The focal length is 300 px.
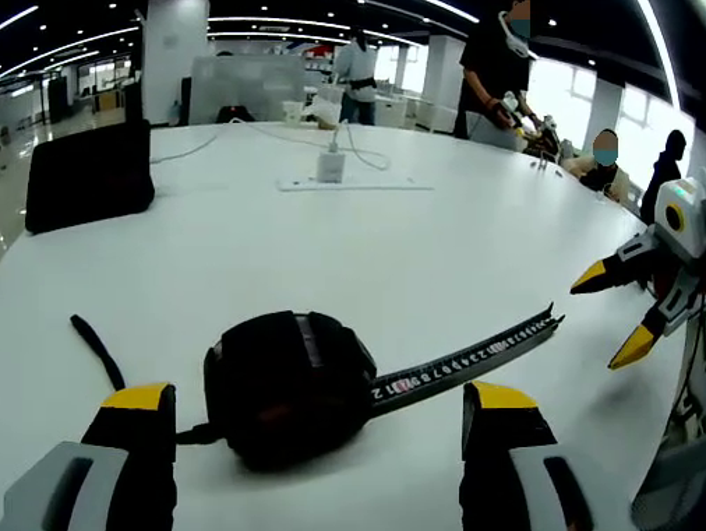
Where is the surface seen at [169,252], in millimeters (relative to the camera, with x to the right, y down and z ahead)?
(-203, -13, 283)

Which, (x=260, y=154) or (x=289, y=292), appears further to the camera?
(x=260, y=154)

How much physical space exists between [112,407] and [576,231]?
0.82m

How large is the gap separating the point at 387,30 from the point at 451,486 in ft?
23.62

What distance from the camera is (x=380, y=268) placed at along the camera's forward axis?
1.054ft

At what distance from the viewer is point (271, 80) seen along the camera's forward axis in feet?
3.07

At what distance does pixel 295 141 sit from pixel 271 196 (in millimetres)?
362

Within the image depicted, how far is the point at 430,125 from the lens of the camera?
18.025 feet

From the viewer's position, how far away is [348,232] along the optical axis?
37.2 centimetres

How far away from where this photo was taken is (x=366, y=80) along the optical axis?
8.650 ft

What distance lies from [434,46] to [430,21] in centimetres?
75.5

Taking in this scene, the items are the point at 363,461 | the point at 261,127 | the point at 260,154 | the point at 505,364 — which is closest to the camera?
the point at 363,461

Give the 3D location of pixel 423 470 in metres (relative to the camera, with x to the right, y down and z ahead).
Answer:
(0.049, 0.133, 0.155)

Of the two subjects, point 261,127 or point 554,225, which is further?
point 261,127

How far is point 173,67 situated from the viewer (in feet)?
11.36

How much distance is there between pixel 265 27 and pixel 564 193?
658.0cm

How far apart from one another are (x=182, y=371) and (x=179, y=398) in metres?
0.02

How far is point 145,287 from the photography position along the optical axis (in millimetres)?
236

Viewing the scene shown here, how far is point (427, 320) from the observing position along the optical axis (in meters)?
0.27

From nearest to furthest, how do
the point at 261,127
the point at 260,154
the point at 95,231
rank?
1. the point at 95,231
2. the point at 260,154
3. the point at 261,127

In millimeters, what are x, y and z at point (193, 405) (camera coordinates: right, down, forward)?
(-105, 97, 162)

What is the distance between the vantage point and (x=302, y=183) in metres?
0.47

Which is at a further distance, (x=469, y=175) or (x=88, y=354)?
(x=469, y=175)
